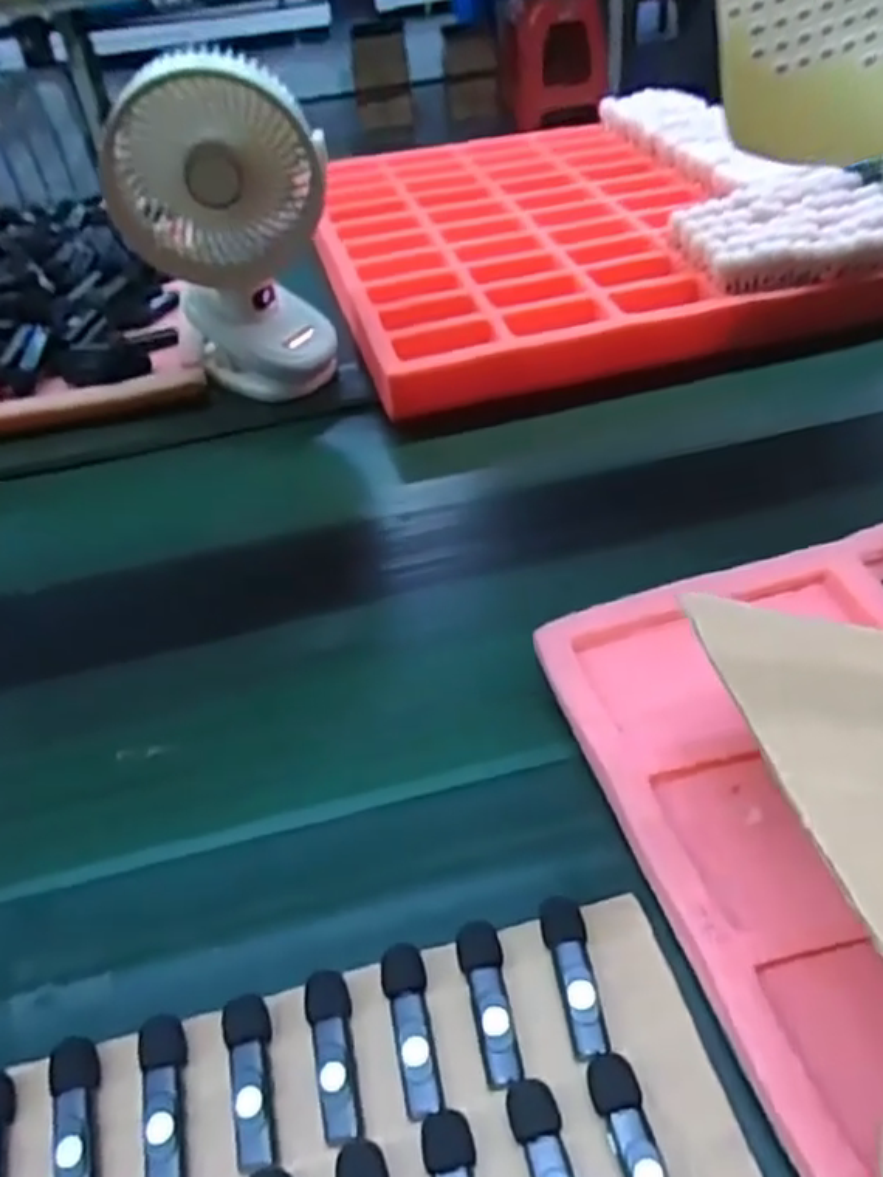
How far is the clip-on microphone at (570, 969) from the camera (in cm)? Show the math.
Edges: (553, 897), (596, 1056)
Physical size across the line of sight ≈ 7.0 cm
Apparent size = √((596 − 553)² + (1056 − 897)²) = 165 px
Focal length ≈ 920 px
Distance = focal length × physical size ÷ apparent size = 920 × 7.0 ÷ 165 = 39.0 cm
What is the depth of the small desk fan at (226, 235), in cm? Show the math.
Edges: (211, 50), (229, 390)
Physical size across the line of sight ≈ 27.1 cm
Apparent size = √((229 − 211)² + (390 − 50)²) = 340 px
Distance = focal length × physical size ÷ apparent size = 920 × 27.1 ÷ 340 = 73.3 cm
